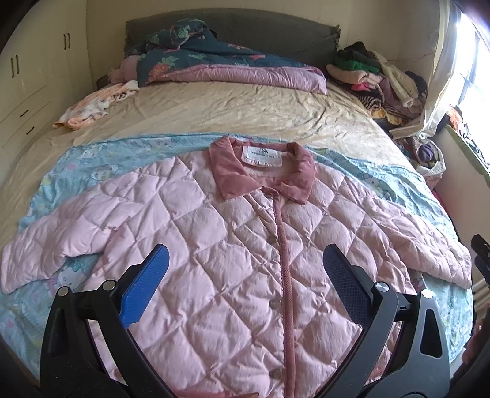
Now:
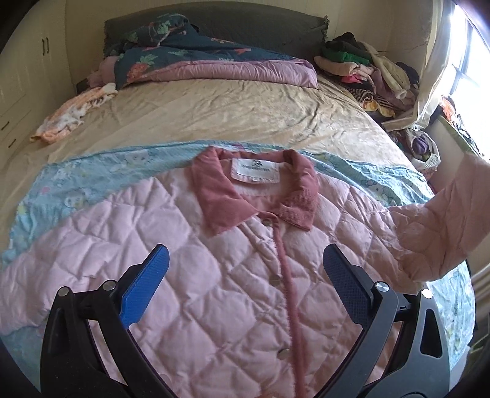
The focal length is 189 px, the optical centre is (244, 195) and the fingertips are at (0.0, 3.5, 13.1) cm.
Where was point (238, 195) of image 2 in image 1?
[246, 173]
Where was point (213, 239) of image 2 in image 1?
[223, 204]
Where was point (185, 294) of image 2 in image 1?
[195, 244]
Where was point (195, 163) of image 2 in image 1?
[212, 146]
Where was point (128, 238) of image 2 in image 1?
[151, 199]
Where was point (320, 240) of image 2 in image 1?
[314, 213]
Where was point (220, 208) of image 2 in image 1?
[230, 181]
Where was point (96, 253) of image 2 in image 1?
[122, 209]
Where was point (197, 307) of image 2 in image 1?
[204, 255]
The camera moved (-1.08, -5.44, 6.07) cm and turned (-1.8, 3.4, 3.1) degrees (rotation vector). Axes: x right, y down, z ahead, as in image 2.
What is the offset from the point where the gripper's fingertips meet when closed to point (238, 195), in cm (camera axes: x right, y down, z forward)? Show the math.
In image 1: (246, 173)
Lens distortion: small
Corrected for the turn = (246, 173) rotated by (1.8, -3.4, -3.1) degrees = (233, 167)
Shift in y = 167 - 195 = -28 px
Pixels from centre = 167 - 195 = -28 px
Depth = (focal length · move down - pixels from centre · move ahead) / shift = (189 · (-5.44) - (-28) · 6.07) / (-28) = (-1028.16 - (-169.96)) / (-28) = -858.2 / (-28) = 30.7 cm
Right of the camera ≈ -1.1 cm
Down from the camera ≈ 0.1 cm
From the fingertips = (right, down, depth) - fingertips = (-1.1, 0.1, 30.7) - (0.0, 3.5, 13.1) = (-1.1, -3.4, 17.6) cm
Between the fingers? no
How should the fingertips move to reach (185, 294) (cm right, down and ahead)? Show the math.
In image 1: (195, 244)
Lens distortion: too large to triangulate
Depth by eye ≈ 20.0 cm
Right of the camera ≈ -7.3 cm
Down from the camera ≈ 12.1 cm
From the fingertips = (right, down, depth) - fingertips = (-7.3, 12.1, 20.0) - (0.0, 3.5, 13.1) = (-7.3, 8.6, 6.9) cm
Between the fingers? no
